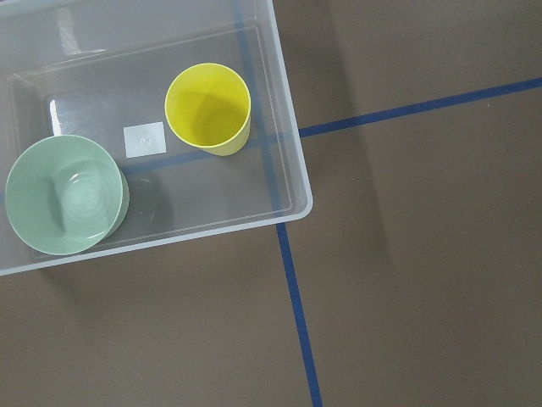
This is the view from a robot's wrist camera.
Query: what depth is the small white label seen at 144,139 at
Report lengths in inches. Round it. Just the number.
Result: 17
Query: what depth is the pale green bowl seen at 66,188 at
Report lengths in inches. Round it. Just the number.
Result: 17
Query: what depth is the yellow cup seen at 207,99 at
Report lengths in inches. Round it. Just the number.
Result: 16
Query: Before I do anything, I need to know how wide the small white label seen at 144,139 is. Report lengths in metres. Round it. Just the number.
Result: 0.04
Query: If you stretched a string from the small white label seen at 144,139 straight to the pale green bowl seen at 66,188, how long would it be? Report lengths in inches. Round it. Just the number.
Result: 4
